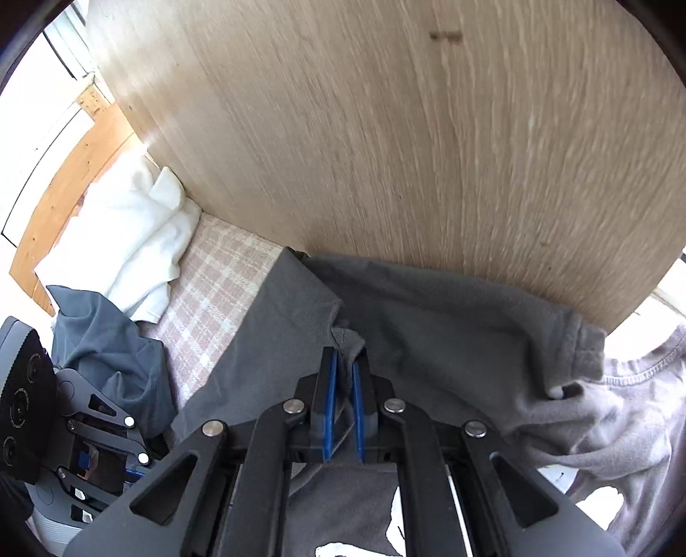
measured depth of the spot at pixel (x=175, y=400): 0.217 m
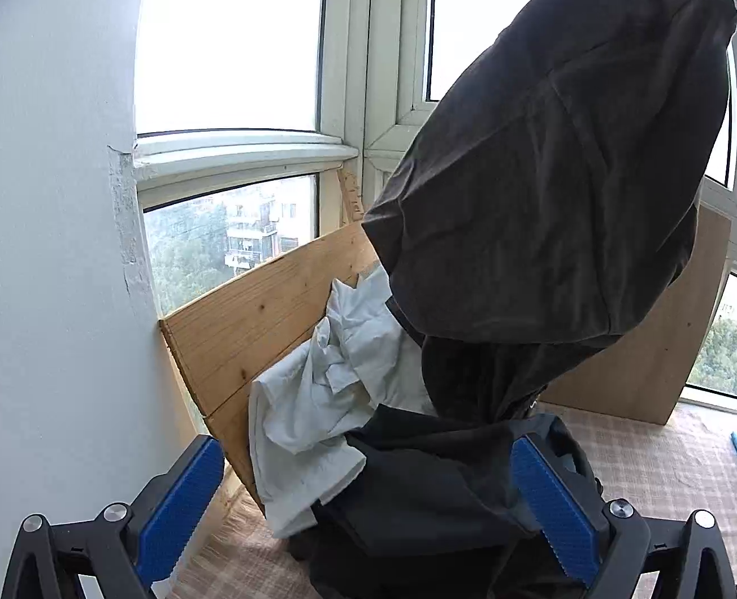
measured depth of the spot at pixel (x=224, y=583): 0.246 m
